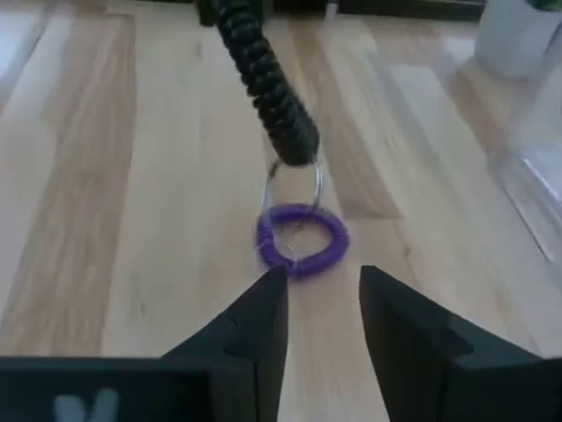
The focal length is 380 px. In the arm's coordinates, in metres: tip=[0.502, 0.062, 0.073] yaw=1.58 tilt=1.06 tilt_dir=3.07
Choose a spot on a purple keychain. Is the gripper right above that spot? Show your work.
Purple keychain: at (302, 240)
Spot straight below the gripper: (285, 371)
Error right in the picture ≈ 0.010 m
Error up in the picture ≈ 0.073 m
Picture right, in the arm's axes = (cos(yaw), sin(yaw)) = (cos(1.58), sin(1.58)) = (-0.009, 1.000)
Picture up, in the arm's axes = (-sin(yaw), cos(yaw)) = (-1.000, -0.009)
Move = error right · picture right + error up · picture up = 0.010 · (-0.009, 1.000) + 0.073 · (-1.000, -0.009) = (-0.073, 0.009) m
New position = tip + move = (0.502, 0.062) + (-0.073, 0.009) = (0.429, 0.071) m
Length of the move = √((-0.073)² + 0.009²) = 0.074 m
Lined up (within 0.02 m)? 0.074 ≥ 0.02, so no
